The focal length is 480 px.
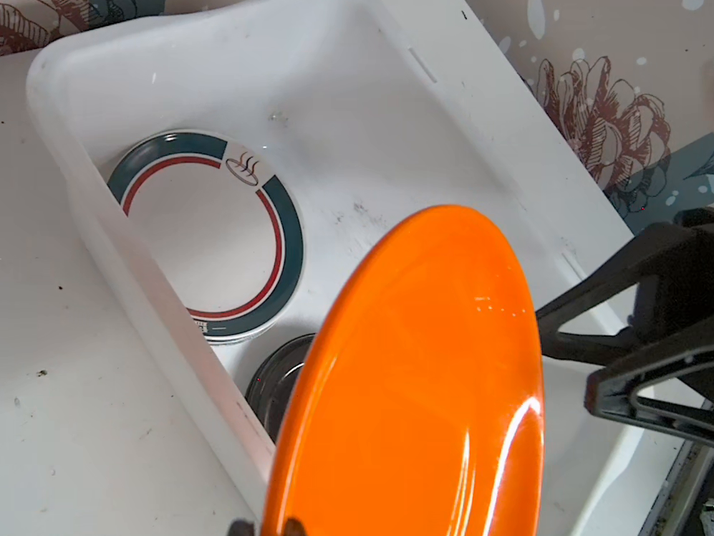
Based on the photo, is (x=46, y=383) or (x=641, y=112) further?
(x=641, y=112)

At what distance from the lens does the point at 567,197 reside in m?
0.763

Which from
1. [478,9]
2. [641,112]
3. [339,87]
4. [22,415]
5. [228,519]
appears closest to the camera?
[22,415]

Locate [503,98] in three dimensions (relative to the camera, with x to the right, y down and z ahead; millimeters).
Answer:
(207, -236, 775)

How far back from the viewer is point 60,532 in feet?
0.947

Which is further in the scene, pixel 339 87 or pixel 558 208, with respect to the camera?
pixel 558 208

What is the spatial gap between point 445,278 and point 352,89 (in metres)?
0.356

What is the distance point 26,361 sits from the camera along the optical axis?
0.309m

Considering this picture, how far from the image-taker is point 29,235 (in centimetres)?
34.0

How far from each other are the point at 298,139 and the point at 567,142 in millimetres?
485

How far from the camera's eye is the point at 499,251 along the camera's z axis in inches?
6.52

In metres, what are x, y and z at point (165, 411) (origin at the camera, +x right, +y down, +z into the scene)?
(-0.149, 0.104, 0.354)

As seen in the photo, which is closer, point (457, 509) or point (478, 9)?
point (457, 509)

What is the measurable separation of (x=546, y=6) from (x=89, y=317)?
80.4 centimetres

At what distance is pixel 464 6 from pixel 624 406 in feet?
2.490

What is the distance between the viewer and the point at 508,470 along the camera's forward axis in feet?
0.642

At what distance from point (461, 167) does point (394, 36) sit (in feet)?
0.397

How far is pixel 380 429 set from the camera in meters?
0.140

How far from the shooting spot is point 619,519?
0.582 meters

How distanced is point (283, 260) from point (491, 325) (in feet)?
0.918

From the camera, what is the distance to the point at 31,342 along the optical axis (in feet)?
1.033

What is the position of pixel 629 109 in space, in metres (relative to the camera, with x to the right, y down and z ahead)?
(0.392, -0.221, 0.813)

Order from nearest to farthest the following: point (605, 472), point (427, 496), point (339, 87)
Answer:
point (427, 496)
point (605, 472)
point (339, 87)
